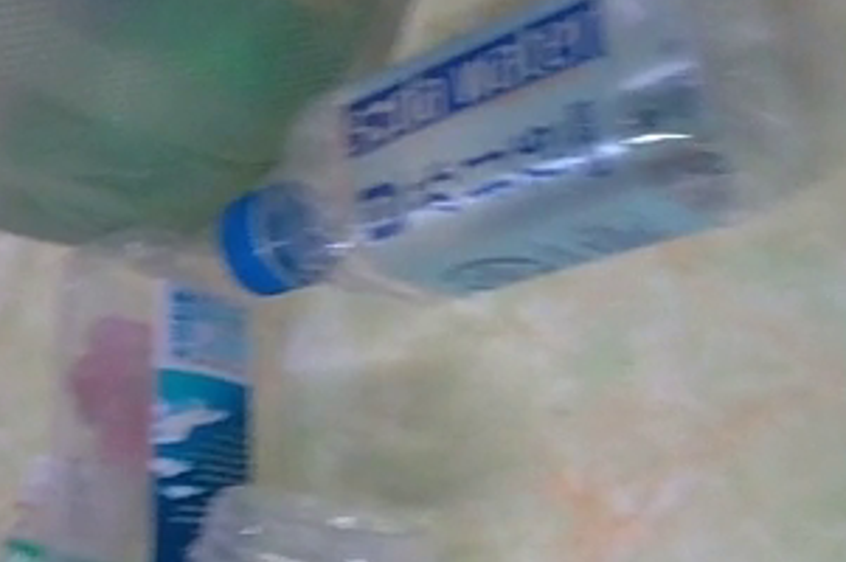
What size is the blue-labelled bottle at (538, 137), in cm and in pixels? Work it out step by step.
True size ~ 16.5 cm
Edge pixels: (226, 255), (791, 42)
Apparent size = sqrt((791 - 226)**2 + (255 - 42)**2) = 604 px
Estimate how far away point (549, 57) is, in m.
0.244
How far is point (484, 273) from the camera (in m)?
0.283
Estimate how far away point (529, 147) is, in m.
0.243
